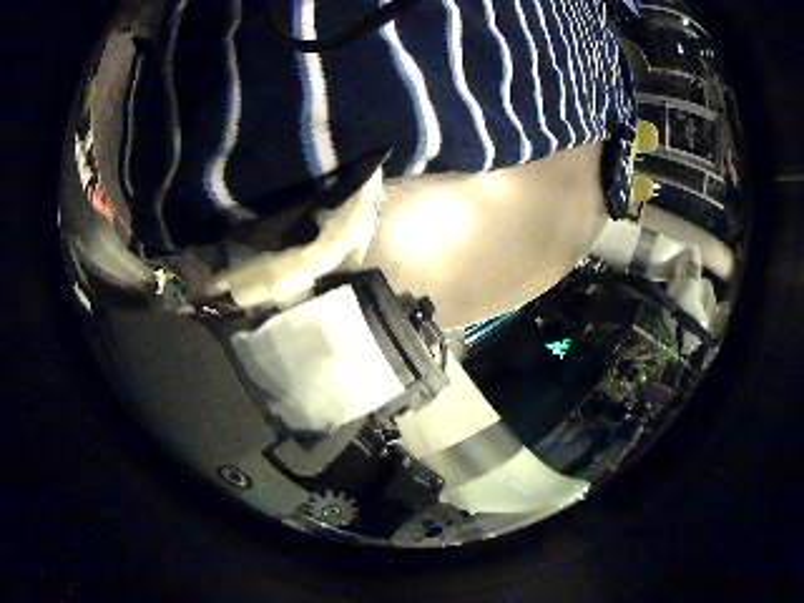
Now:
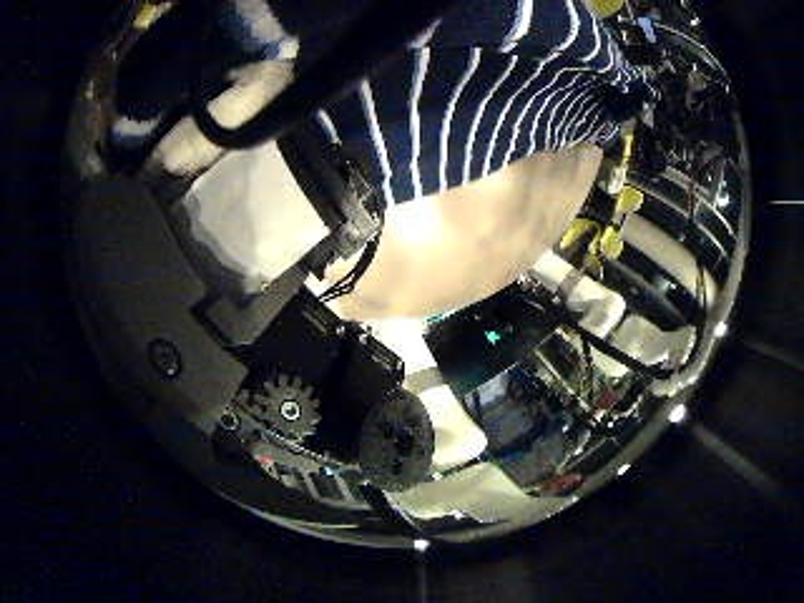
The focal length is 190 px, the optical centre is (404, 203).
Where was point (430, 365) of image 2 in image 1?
[489, 423]
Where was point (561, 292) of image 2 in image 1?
[636, 265]
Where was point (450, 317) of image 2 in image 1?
[498, 330]
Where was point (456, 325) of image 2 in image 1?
[505, 342]
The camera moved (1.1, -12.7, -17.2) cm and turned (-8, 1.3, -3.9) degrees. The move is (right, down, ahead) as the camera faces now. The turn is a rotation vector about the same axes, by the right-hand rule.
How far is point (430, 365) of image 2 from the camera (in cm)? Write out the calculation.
Same point in image 1: (489, 423)
Lens distortion: too large to triangulate
Estimated depth ≈ 28.8 cm
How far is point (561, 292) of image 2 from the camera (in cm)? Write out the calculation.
Same point in image 1: (636, 265)
Lens distortion: too large to triangulate
Estimated depth ≈ 38.2 cm
